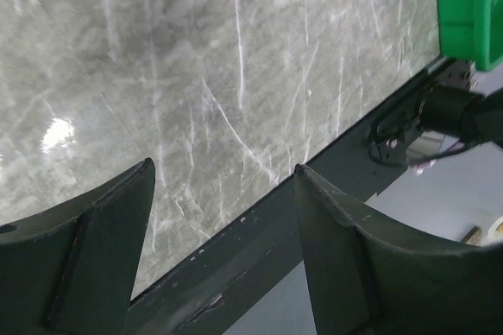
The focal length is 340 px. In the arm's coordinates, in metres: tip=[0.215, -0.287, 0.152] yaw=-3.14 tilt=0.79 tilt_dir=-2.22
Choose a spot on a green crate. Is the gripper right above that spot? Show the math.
Green crate: at (476, 20)
Going straight down, the gripper lands at: (136, 109)
Offset right in the picture ≈ 0.371 m
Offset up in the picture ≈ 0.076 m
Picture right, in the arm's axes = (cos(yaw), sin(yaw)) = (cos(-3.14), sin(-3.14)) = (-1.000, -0.002)
Picture up, in the arm's axes = (-sin(yaw), cos(yaw)) = (0.002, -1.000)
Move = offset right * picture right + offset up * picture up = 0.371 * (-1.000, -0.002) + 0.076 * (0.002, -1.000) = (-0.371, -0.077) m
New position = tip + move = (0.215, -0.287) + (-0.371, -0.077) = (-0.156, -0.364) m
Length of the move = sqrt((-0.371)^2 + (-0.077)^2) = 0.379 m
Lined up (within 0.02 m)? 0.379 >= 0.02, so no
